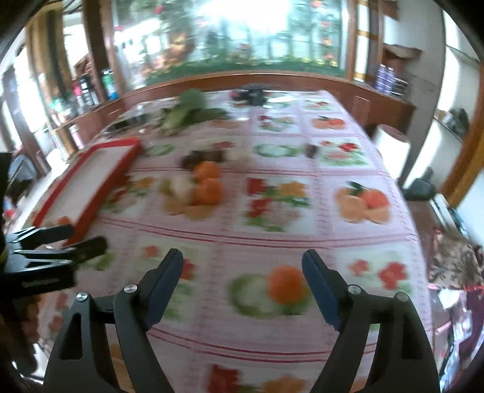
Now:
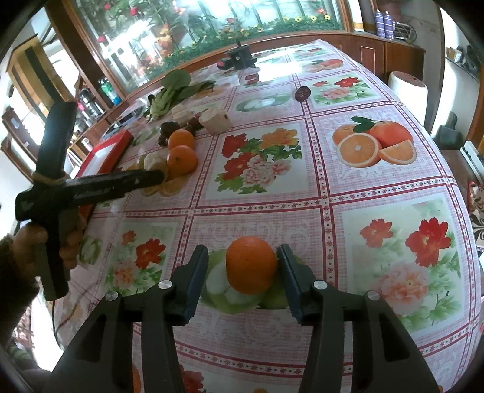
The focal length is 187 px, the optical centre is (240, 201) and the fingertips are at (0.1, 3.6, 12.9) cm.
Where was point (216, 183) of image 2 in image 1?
[242, 218]
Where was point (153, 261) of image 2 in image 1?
[184, 277]
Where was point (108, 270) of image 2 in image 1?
[125, 279]
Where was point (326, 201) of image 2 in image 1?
[328, 244]
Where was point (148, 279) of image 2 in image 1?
[180, 293]
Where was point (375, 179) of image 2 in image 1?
[361, 232]
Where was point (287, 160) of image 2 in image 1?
[301, 209]
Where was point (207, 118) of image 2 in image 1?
[234, 157]
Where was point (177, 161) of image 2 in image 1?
[208, 192]
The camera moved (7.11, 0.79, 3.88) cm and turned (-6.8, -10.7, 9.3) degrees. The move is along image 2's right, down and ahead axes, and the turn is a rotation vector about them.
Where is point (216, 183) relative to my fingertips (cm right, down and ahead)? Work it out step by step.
Same point in image 1: (242, 218)
Lens distortion: small
With the camera's turn undone = (242, 218) rotated by (6.8, 10.7, -9.3) degrees = (278, 192)
Disparity in x = 278 - 216 = 62 px
Pixels from centre = 278 - 240 = 38 px
Depth = (focal length · move right - pixels from centre · move ahead) / disparity = (187 · 7.11 - 38 · 3.88) / 62 = (1329.57 - 147.44) / 62 = 1182.13 / 62 = 19.1 cm
Right of the camera = (x - centre x) · depth / focal length = (216 - 240) · 19.1 / 187 = -2.5 cm
Down from the camera = (y - centre y) · depth / focal length = (183 - 201) · 19.1 / 187 = -1.8 cm
From the fingertips = (right, down, depth) - fingertips = (-2.5, -1.8, 19.1) - (0.1, 3.6, 12.9) = (-2.6, -5.4, 6.2) cm
Is that point where the fingertips would close? no
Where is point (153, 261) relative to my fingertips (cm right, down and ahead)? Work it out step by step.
Same point in image 1: (184, 277)
Lens distortion: too large to triangulate
Depth by eye ≈ 15.9 cm
Right of the camera ≈ -8.4 cm
Down from the camera ≈ 5.7 cm
From the fingertips = (right, down, depth) - fingertips = (-8.4, 5.7, 15.9) - (0.1, 3.6, 12.9) = (-8.5, 2.1, 3.0) cm
Is that point where the fingertips would close? no
